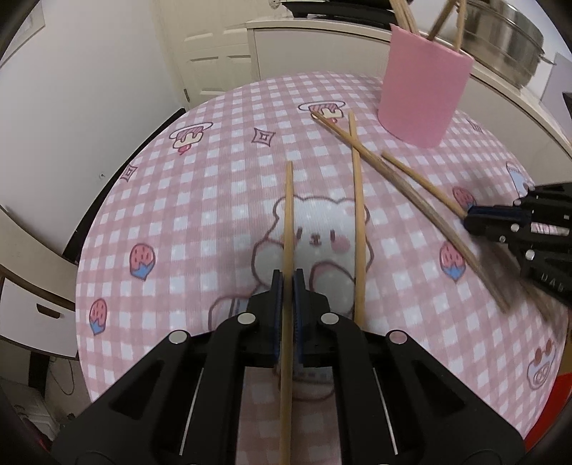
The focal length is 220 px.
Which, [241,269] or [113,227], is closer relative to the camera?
[241,269]

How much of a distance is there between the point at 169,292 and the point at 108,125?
1.421 metres

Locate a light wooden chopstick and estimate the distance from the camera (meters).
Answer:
[289,215], 0.152 meters

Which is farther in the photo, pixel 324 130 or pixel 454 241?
pixel 324 130

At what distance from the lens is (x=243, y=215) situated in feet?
0.510

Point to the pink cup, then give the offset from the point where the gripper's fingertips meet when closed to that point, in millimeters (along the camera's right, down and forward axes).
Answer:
(422, 97), offset (117, -142, 13)

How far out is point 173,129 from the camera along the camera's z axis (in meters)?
0.227

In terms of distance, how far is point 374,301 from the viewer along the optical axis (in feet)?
0.390

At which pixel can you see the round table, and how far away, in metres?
(215, 118), 0.227 metres

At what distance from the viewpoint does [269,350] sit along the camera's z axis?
0.068 meters

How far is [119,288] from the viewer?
5.03 inches

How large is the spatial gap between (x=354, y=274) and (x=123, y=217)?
0.198 meters

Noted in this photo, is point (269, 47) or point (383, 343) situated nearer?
point (383, 343)

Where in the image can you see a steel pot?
(508, 47)

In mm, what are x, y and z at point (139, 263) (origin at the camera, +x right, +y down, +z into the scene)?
(-112, 33, 139)

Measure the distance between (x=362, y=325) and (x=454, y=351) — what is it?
0.236ft

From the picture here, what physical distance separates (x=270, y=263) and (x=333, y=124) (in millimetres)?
147

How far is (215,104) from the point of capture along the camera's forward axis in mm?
248

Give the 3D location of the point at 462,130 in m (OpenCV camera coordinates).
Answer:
(0.232, -0.119, 0.206)

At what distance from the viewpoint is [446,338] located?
99 millimetres

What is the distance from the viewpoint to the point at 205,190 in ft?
0.560
